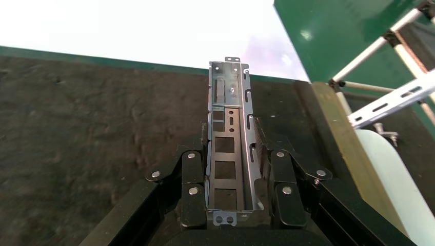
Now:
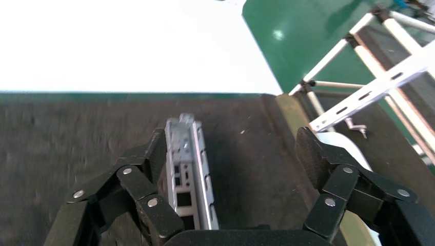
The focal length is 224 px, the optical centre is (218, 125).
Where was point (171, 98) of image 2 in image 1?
[199, 74]
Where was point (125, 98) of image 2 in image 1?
[153, 68]
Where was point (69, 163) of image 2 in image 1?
[91, 126]
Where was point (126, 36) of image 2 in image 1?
[156, 14]
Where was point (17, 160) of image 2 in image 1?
[40, 117]
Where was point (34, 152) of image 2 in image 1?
[57, 111]
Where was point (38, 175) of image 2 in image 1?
[59, 134]
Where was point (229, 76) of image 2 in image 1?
[258, 63]
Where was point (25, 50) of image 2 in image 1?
[58, 18]
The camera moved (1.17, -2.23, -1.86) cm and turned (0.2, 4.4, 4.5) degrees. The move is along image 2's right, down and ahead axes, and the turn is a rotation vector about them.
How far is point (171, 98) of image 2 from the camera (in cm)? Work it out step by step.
Same point in image 1: (199, 74)
Lens distortion: small
Corrected for the turn = (199, 74) rotated by (-0.2, -4.4, -4.5) degrees = (178, 77)
Shift in y = 77 - 98 = -21 px
Pixels from centre = 77 - 125 = -48 px
Depth = (focal length × move down - pixels from centre × move ahead) / shift = (224 × (-2.23) - (-48) × (-1.86)) / (-21) = (-499.52 - 89.28) / (-21) = -588.8 / (-21) = 28.0 cm
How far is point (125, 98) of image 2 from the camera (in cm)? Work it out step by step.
Same point in image 1: (153, 68)
Lens distortion: small
Corrected for the turn = (153, 68) rotated by (-0.2, -4.4, -4.5) degrees = (130, 73)
Shift in y = 73 - 98 = -25 px
Pixels from centre = 73 - 125 = -52 px
Depth = (focal length × move down - pixels from centre × move ahead) / shift = (224 × (-2.23) - (-52) × (-1.86)) / (-25) = (-499.52 - 96.72) / (-25) = -596.24 / (-25) = 23.8 cm
